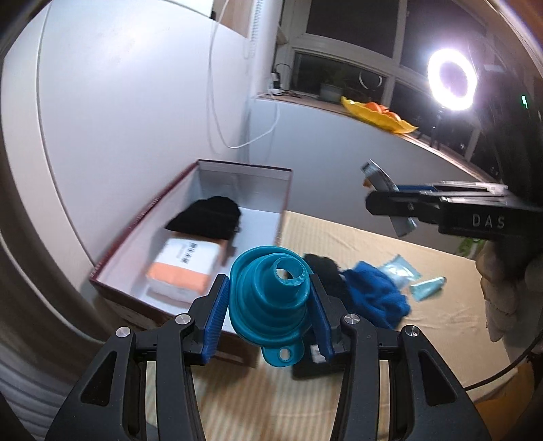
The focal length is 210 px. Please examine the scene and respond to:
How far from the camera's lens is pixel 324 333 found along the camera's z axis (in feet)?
0.245

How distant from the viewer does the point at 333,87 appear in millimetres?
959

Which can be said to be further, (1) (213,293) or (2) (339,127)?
(2) (339,127)

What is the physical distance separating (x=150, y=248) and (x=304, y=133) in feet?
1.830

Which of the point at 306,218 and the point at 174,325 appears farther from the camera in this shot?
the point at 306,218

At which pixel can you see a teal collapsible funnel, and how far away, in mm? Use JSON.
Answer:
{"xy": [272, 299], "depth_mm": 97}

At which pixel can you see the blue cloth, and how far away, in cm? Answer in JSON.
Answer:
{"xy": [377, 299], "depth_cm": 23.4}

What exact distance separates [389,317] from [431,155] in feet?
2.113

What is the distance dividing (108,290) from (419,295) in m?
0.462

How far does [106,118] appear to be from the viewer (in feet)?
0.469

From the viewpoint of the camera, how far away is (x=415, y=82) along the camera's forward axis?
868 mm

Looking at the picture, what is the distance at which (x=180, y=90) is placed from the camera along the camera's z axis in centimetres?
25.0

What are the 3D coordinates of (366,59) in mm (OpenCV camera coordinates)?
(609, -1025, 879)

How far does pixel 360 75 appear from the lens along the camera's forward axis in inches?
37.90

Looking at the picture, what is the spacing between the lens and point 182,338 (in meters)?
0.069

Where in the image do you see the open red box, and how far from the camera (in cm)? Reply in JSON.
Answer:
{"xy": [190, 237], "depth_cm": 28.4}

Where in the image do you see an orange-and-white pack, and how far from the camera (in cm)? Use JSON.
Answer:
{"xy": [185, 268], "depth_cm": 24.3}

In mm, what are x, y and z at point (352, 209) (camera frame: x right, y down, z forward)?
(317, -63, 740)

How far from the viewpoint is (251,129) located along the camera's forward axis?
0.638m

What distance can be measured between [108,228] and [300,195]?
2.127 ft

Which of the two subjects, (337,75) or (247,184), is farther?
(337,75)
